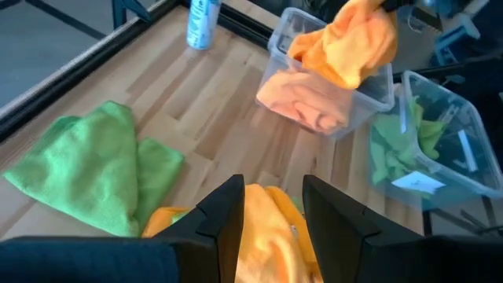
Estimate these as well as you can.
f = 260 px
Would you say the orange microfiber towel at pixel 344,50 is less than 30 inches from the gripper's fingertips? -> Yes.
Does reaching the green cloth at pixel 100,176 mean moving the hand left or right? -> left
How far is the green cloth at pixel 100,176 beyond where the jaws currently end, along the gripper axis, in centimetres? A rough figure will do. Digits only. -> 22
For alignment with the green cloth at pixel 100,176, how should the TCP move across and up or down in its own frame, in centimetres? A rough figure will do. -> 22 to the left, 11 down
